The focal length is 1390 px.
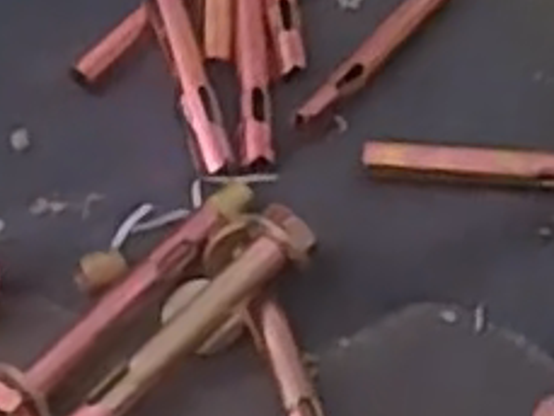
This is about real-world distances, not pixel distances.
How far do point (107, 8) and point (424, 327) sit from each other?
6.58 inches

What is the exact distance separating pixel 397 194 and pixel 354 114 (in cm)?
3.6

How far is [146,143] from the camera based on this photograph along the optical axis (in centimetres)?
44.8

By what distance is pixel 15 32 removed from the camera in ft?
1.567

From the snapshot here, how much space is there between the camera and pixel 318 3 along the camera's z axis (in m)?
0.488

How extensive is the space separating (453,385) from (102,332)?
10.1 cm

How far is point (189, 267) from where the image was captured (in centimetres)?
41.4

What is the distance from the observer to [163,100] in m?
0.459

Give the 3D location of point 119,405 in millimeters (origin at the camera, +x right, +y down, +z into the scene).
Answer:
(-43, 53, 381)

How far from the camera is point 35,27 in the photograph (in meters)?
0.479

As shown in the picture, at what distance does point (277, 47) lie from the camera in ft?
1.522

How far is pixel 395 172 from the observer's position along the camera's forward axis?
0.435 meters

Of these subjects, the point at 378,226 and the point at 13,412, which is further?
the point at 378,226

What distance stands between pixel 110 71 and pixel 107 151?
0.032m

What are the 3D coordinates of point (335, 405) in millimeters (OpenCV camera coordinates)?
(16, 56, 398)

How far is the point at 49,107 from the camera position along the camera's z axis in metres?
0.459

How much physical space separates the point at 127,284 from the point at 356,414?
0.076 m

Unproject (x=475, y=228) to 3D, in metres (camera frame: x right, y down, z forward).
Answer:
(0.060, 0.006, 0.426)

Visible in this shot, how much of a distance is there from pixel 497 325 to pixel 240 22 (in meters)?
0.137
